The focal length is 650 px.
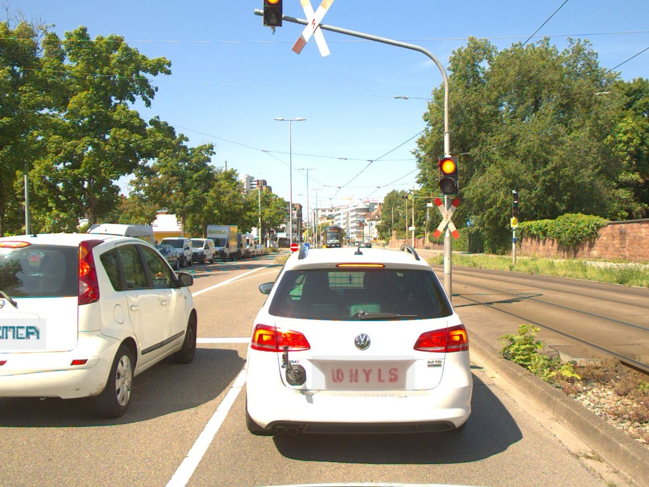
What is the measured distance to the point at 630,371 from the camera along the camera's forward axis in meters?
7.03

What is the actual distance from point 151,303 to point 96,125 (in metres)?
34.0

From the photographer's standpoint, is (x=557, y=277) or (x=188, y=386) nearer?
(x=188, y=386)

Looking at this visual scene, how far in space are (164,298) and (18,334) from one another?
1.86m

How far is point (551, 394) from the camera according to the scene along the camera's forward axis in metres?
6.08

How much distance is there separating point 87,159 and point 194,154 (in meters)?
23.7

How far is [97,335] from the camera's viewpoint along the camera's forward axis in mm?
5412

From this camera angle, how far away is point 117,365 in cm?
545

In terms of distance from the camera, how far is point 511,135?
53.3 meters

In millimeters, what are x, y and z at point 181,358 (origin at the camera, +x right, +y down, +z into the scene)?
(-1763, 1358, 8166)

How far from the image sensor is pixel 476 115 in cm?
5491

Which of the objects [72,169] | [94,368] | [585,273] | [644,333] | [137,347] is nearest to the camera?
[94,368]

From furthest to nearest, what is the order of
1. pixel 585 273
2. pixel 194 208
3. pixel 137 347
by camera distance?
pixel 194 208 > pixel 585 273 > pixel 137 347

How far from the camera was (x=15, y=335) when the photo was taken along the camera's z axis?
17.5 ft

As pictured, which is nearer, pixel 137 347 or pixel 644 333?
pixel 137 347

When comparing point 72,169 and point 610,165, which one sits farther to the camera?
point 610,165

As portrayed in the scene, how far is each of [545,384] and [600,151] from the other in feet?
183

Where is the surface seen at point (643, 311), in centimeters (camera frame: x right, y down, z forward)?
(597, 121, 1209)

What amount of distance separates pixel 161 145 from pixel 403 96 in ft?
53.8

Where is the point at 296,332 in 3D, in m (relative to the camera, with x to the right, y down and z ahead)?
(-0.21, 0.63, 4.89)

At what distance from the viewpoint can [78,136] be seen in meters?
34.3

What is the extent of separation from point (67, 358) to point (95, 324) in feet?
1.07

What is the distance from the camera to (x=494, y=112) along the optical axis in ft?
183
